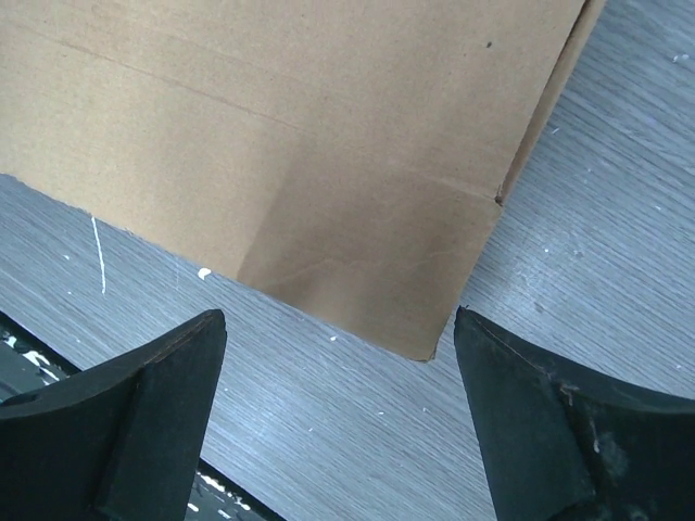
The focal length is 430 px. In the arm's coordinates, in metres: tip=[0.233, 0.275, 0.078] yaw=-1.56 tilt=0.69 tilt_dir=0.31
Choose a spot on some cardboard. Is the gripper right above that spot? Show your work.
Cardboard: at (327, 151)
Spot straight below the gripper: (336, 314)
Offset right in the picture ≈ -0.002 m
Offset up in the picture ≈ 0.055 m
Picture right, in the arm's axes = (cos(yaw), sin(yaw)) = (cos(-1.56), sin(-1.56)) = (0.011, -1.000)
Picture up, in the arm's axes = (-sin(yaw), cos(yaw)) = (1.000, 0.011)
Move = offset right × picture right + offset up × picture up = -0.002 × (0.011, -1.000) + 0.055 × (1.000, 0.011) = (0.055, 0.003) m
Goal = tip + move = (0.233, 0.275) + (0.055, 0.003) = (0.288, 0.278) m
Distance to move = √(0.055² + 0.003²) = 0.055 m
Lined up (within 0.02 m)? 0.055 ≥ 0.02, so no
